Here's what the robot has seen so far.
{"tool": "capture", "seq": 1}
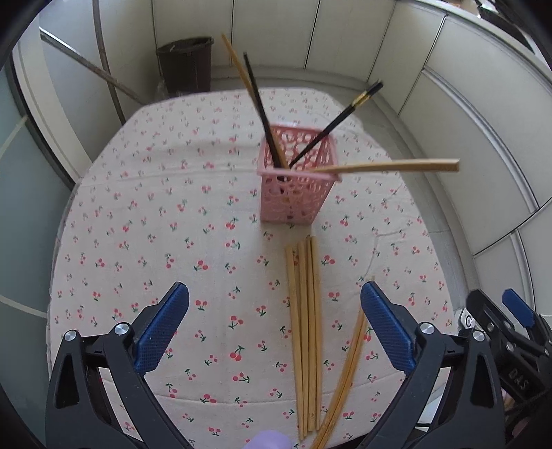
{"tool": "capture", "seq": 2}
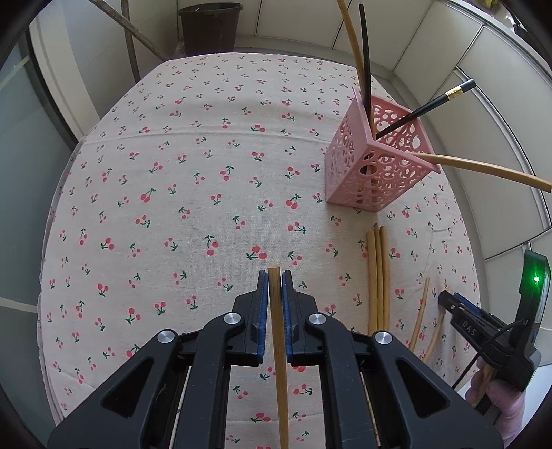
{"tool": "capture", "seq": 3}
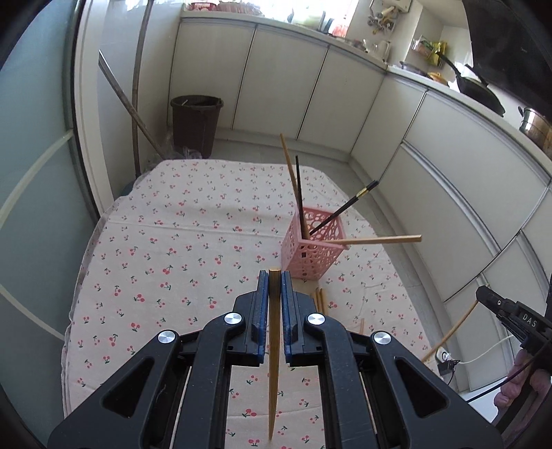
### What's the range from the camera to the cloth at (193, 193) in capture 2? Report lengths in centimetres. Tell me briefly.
The depth is 19.8 cm.

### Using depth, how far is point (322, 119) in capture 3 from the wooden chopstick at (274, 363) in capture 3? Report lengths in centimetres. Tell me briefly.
About 130.4 cm, straight-line.

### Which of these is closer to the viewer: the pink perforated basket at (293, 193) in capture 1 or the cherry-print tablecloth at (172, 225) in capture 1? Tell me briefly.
The pink perforated basket is the nearer one.

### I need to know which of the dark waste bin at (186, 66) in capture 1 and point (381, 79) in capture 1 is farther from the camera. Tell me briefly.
Point (381, 79) in capture 1 is farther.

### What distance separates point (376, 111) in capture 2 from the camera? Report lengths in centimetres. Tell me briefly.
It's about 16.6 cm away.

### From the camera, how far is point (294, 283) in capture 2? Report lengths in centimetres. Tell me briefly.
I'd estimate 18.3 cm.

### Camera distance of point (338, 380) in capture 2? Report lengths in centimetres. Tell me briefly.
Somewhere near 4.5 cm.

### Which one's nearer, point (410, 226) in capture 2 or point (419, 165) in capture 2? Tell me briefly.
That's point (419, 165) in capture 2.

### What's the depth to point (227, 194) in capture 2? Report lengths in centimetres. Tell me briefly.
About 20.4 cm.

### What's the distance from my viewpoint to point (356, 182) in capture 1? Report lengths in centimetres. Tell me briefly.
Approximately 32.0 cm.

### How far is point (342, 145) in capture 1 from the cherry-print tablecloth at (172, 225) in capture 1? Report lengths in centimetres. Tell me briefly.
Just about 30.9 cm.

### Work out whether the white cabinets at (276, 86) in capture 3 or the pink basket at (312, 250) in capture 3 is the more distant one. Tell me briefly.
The more distant is the white cabinets.

